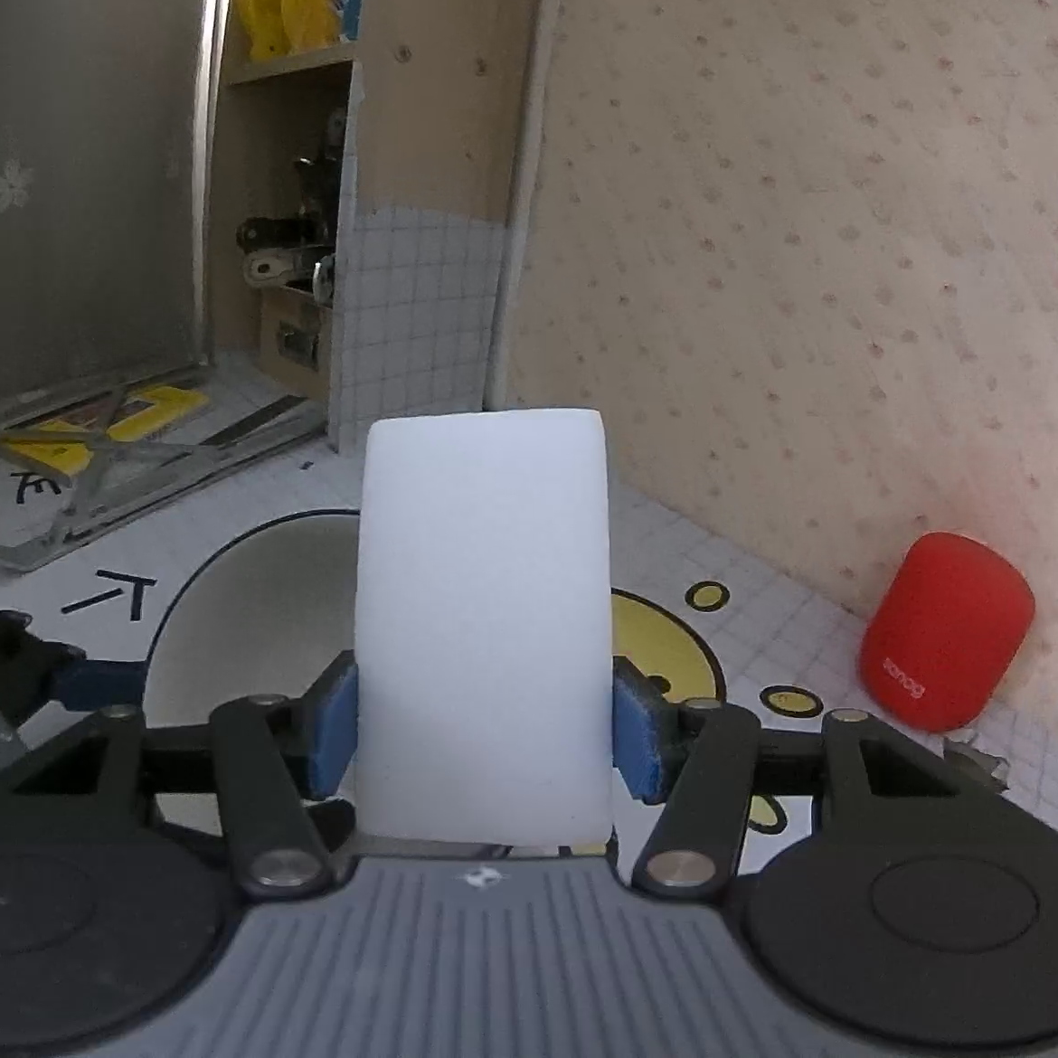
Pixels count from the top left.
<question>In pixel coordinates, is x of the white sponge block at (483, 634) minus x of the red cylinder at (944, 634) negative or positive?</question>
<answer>Negative.</answer>
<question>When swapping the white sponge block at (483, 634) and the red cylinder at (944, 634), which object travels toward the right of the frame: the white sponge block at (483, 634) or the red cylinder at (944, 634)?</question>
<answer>The white sponge block.</answer>
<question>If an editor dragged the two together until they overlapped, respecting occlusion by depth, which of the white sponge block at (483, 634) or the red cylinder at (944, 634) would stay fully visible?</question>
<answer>The white sponge block.</answer>
